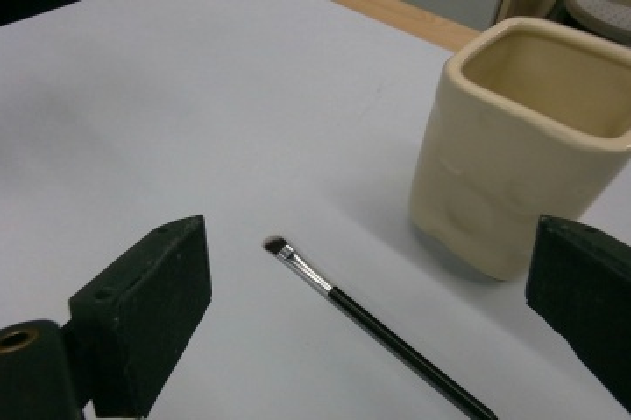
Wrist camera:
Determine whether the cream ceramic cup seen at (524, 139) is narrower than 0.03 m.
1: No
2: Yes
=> 1
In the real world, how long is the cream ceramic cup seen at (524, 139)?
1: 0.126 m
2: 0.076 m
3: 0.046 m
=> 1
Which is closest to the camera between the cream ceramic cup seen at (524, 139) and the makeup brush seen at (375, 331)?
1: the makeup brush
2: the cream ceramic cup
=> 2
